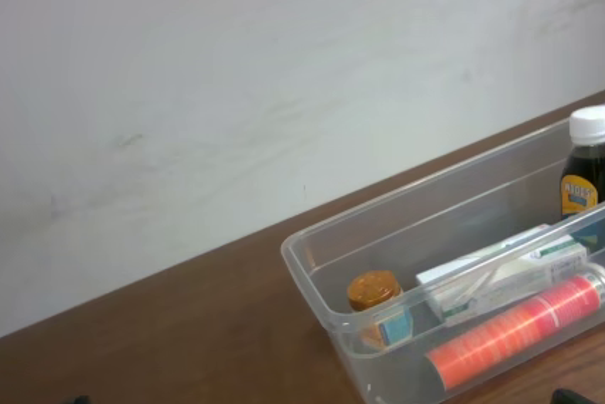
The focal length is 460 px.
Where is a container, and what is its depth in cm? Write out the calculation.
Position in the image: (455, 212)
Opposite edges: (508, 144), (593, 326)
Size in pixels = sqrt((593 - 508)^2 + (326 - 144)^2) = 201 px
Real size: about 15.8 cm
Distance from the camera = focal length * real size / size in pixels = 460 * 15.8 / 201 = 36.2 cm
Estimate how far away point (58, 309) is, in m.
0.612
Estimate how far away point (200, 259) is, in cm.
62.3
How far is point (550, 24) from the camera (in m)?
0.647
